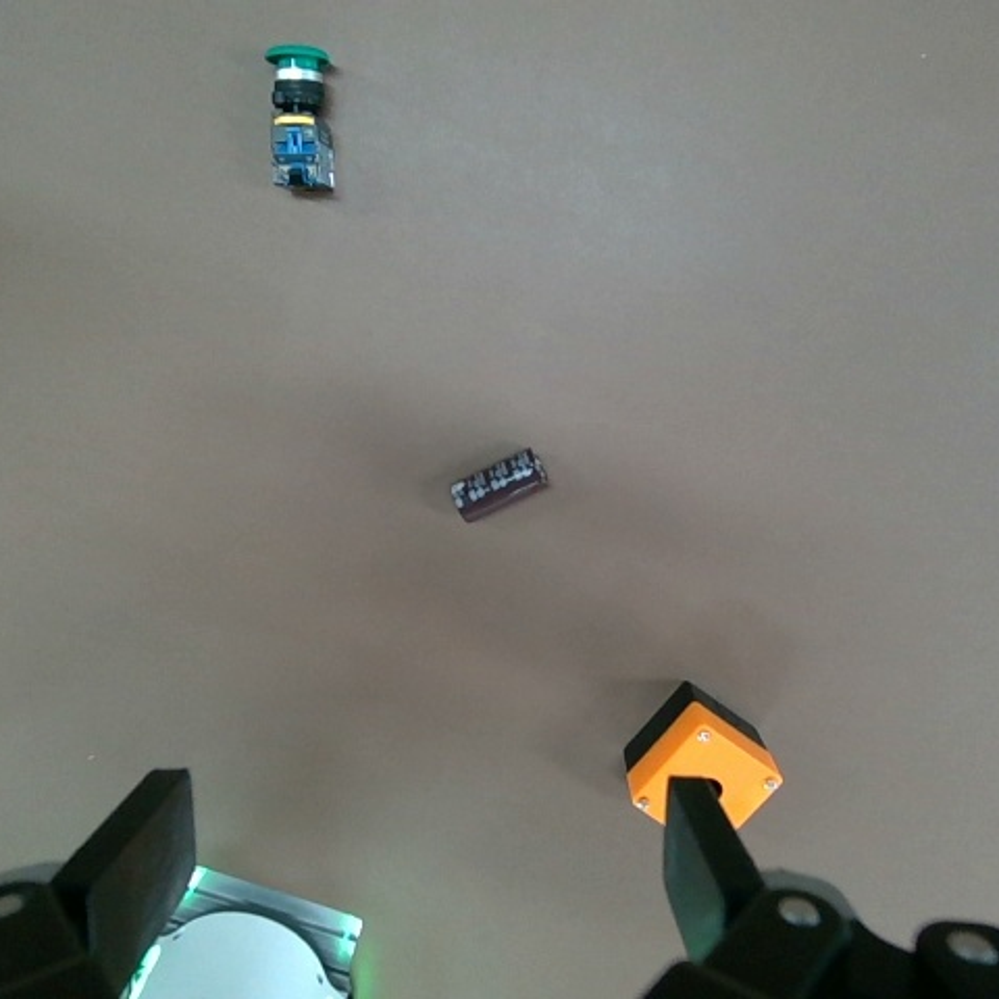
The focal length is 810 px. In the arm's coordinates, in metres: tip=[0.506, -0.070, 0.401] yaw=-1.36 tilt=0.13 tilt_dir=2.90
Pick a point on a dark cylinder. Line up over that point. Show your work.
Dark cylinder: at (500, 483)
Going straight down, the gripper lands at: (502, 452)
Error right in the image: about -0.001 m
Error up in the image: about -0.017 m
Image right, in the arm's axes = (cos(yaw), sin(yaw)) = (cos(-1.36), sin(-1.36)) = (0.209, -0.978)
Image up, in the arm's axes = (-sin(yaw), cos(yaw)) = (0.978, 0.209)
Move = error right * image right + error up * image up = -0.001 * (0.209, -0.978) + (-0.017) * (0.978, 0.209) = (-0.017, -0.003) m
Goal = tip + move = (0.506, -0.070) + (-0.017, -0.003) = (0.489, -0.073) m
Length of the move = sqrt((-0.017)^2 + (-0.003)^2) = 0.017 m
Lined up already (within 0.02 m)? 0.017 < 0.02, so yes
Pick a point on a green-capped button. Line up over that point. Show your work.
Green-capped button: at (298, 125)
Going straight down, the gripper lands at: (502, 452)
Error right in the image: about -0.118 m
Error up in the image: about 0.204 m
Image right, in the arm's axes = (cos(yaw), sin(yaw)) = (cos(-1.36), sin(-1.36)) = (0.209, -0.978)
Image up, in the arm's axes = (-sin(yaw), cos(yaw)) = (0.978, 0.209)
Move = error right * image right + error up * image up = -0.118 * (0.209, -0.978) + 0.204 * (0.978, 0.209) = (0.175, 0.158) m
Goal = tip + move = (0.506, -0.070) + (0.175, 0.158) = (0.681, 0.088) m
Length of the move = sqrt(0.175^2 + 0.158^2) = 0.236 m
Lined up already (within 0.02 m)? 0.236 >= 0.02, so no
